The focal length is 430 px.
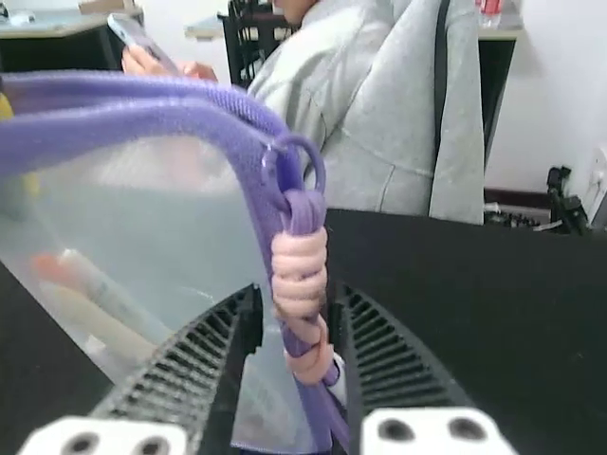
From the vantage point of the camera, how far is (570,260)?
0.371 metres

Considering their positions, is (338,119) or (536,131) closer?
(338,119)

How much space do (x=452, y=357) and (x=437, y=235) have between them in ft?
0.469

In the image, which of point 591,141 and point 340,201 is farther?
point 591,141

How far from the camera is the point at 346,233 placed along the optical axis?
0.416 meters

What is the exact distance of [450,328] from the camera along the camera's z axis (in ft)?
1.032

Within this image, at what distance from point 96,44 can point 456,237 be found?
92.80 inches

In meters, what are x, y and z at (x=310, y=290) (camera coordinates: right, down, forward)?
(-0.001, 0.020, 0.137)

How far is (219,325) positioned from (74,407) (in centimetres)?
22.2

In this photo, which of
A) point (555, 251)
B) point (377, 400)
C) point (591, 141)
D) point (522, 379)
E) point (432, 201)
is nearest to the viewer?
point (377, 400)

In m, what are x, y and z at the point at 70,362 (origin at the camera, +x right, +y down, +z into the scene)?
(-0.169, 0.094, 0.300)

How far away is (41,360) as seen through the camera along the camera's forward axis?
30.2 centimetres

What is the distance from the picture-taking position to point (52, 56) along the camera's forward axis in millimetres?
2157

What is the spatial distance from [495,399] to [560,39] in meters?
1.641

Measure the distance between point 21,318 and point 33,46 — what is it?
2332 millimetres

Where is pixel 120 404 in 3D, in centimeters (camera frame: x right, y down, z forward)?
(-3.7, 3.4, 8.4)

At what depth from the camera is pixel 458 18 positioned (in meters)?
0.447

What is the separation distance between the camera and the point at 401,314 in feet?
1.073

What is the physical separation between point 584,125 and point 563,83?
17.6 centimetres

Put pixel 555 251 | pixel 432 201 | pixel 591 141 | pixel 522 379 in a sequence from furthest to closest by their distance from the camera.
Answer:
pixel 591 141, pixel 432 201, pixel 555 251, pixel 522 379

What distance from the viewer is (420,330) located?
31.4cm

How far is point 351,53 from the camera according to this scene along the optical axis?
19.81 inches
